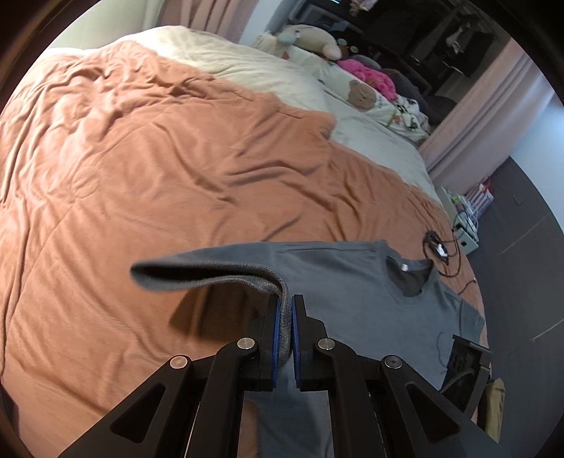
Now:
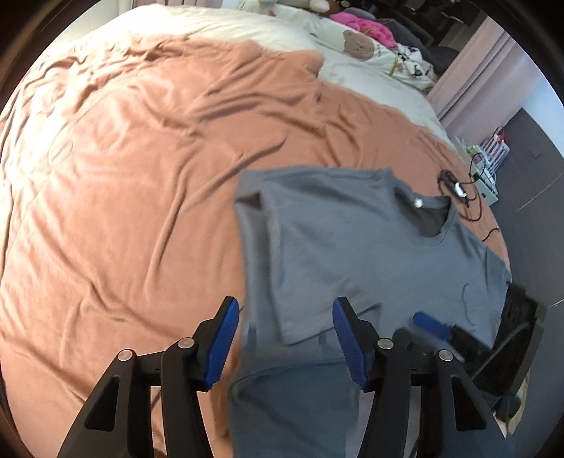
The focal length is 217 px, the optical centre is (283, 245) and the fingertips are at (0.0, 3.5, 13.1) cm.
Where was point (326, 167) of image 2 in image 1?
[335, 242]
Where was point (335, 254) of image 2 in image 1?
[336, 315]
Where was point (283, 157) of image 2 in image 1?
[301, 229]
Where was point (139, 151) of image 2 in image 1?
[174, 207]
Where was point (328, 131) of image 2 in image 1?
[337, 206]
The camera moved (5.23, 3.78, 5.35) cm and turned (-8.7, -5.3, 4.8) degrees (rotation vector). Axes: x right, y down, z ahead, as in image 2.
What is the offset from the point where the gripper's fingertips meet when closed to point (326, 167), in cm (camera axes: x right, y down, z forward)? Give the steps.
Match in image 1: (335, 242)
Lens distortion: too large to triangulate
Depth by eye ≈ 25.6 cm
Right of the camera ≈ 5.5 cm
Down from the camera ≈ -9.7 cm
From the fingertips = (right, down, depth) - fingertips = (5.5, -9.7, 25.6) - (0.0, 3.5, 13.1) = (5.5, -13.2, 12.5) cm
Between the fingers? no
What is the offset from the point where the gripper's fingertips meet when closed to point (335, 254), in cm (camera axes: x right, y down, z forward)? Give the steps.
Match in image 1: (336, 315)
Lens distortion: too large to triangulate
Depth by eye ≈ 21.9 cm
Right of the camera ≈ 5.4 cm
Down from the camera ≈ 1.0 cm
From the fingertips = (right, down, depth) - fingertips = (5.4, 1.0, 21.9) - (0.0, 3.5, 13.1) = (5.4, -2.5, 8.8) cm
Between the fingers? no
